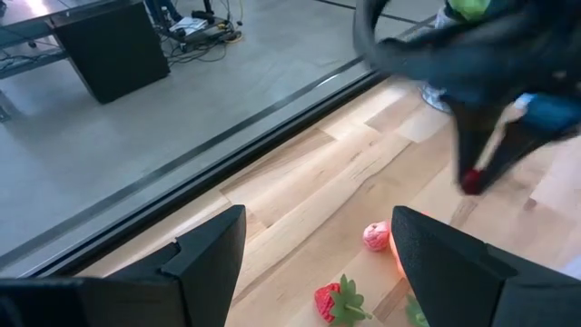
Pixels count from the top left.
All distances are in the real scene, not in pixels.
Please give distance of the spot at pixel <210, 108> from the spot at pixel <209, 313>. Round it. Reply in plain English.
The distance is about 226 centimeters.
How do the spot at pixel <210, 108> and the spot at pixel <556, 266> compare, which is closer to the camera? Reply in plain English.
Looks like the spot at pixel <556, 266>.
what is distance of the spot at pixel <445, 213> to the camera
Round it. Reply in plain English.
About 33 centimeters from the camera.
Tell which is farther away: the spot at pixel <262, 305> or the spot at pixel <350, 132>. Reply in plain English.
That's the spot at pixel <350, 132>.
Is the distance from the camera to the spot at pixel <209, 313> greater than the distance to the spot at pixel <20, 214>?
no
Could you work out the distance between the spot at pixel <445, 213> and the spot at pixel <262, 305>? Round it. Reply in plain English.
About 22 centimeters.
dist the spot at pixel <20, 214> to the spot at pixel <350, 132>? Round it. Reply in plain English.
They're about 205 centimeters apart.
